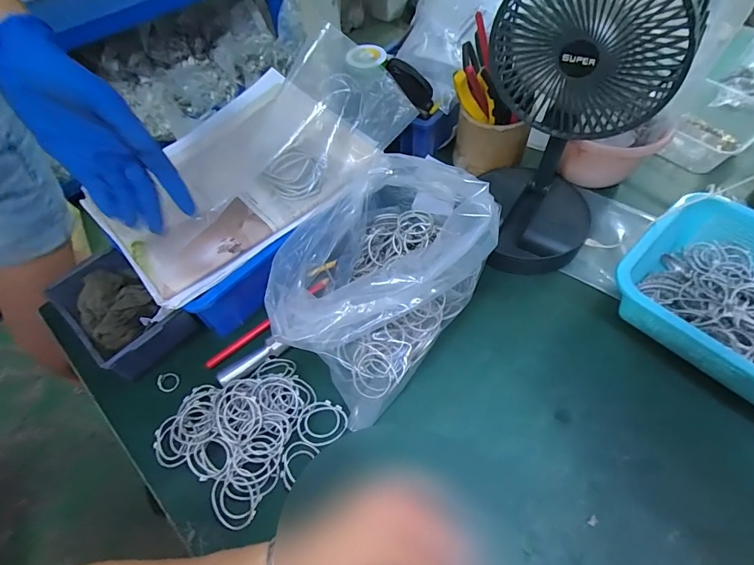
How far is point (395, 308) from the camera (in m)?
0.35
